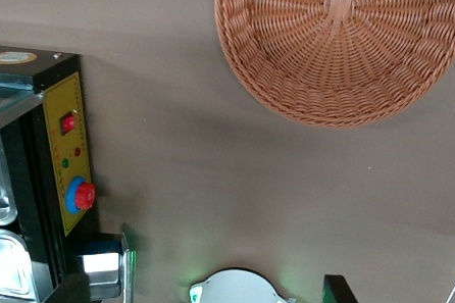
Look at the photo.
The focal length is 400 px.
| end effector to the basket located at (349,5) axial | 36 cm |
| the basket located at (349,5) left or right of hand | right |
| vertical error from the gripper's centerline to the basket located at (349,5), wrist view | up 18 cm |
